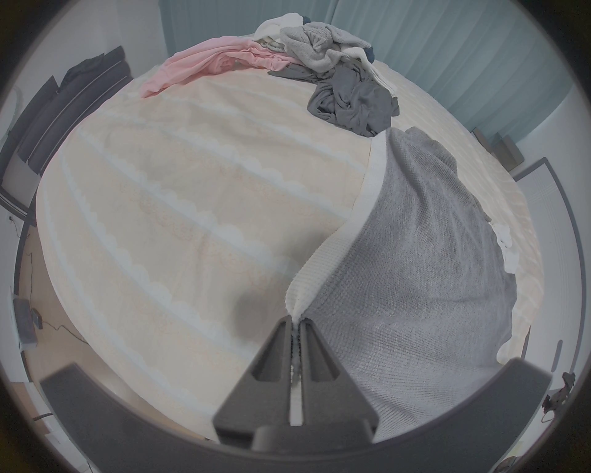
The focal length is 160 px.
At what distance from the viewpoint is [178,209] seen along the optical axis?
0.135 m

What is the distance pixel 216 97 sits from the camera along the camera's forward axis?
0.196 metres

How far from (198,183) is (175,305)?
0.391 ft

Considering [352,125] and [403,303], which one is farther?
[352,125]

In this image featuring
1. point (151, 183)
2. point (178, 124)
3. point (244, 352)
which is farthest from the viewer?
point (178, 124)

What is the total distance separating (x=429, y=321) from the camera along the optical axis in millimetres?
126

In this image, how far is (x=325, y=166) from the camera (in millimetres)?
179

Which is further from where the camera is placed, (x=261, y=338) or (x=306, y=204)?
(x=306, y=204)

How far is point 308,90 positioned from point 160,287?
1.266 feet

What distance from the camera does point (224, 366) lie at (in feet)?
0.341

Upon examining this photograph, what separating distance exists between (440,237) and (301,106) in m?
0.282

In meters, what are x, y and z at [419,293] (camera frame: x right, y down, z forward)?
(0.130, 0.059, 0.134)

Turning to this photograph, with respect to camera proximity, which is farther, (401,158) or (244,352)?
(401,158)

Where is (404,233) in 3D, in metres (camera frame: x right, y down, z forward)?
(0.121, -0.004, 0.155)

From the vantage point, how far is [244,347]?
11.2 cm

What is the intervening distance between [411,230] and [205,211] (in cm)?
21.9

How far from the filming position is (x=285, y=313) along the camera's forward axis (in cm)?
12.6

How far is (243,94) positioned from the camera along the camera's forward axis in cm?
20.8

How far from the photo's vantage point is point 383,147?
203 mm

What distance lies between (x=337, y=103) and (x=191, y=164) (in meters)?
0.217

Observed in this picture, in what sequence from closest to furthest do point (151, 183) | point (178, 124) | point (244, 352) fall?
point (244, 352)
point (151, 183)
point (178, 124)

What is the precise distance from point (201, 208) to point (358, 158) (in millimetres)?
199

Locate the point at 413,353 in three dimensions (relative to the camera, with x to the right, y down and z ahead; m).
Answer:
(0.122, 0.120, 0.115)
